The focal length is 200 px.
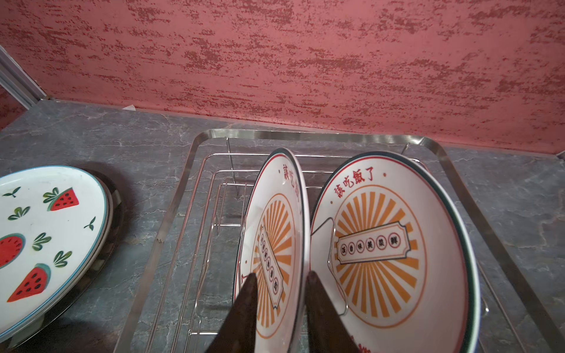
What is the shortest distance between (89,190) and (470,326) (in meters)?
0.411

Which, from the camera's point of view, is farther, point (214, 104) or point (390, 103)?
point (214, 104)

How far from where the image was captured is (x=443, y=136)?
1.401ft

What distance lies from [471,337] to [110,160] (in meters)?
0.483

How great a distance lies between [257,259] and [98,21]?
0.445 metres

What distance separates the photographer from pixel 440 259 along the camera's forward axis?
0.124 metres

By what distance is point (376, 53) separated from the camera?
0.317 m

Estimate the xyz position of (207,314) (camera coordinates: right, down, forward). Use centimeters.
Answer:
(-8.5, 15.7, 23.3)

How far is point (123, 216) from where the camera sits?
27.4cm

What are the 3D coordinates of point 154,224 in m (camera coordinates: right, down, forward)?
(-0.184, 0.073, 0.291)

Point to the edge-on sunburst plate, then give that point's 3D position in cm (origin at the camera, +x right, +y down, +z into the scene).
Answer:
(275, 220), at (-0.3, 4.4, 19.2)

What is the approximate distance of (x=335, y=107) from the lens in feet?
1.317

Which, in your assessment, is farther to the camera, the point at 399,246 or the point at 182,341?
the point at 182,341

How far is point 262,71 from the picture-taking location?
36.2cm

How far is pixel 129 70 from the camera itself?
395mm

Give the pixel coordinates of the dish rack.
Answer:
(305, 134)

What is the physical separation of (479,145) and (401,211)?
444mm

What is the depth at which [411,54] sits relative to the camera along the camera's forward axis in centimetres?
31.3
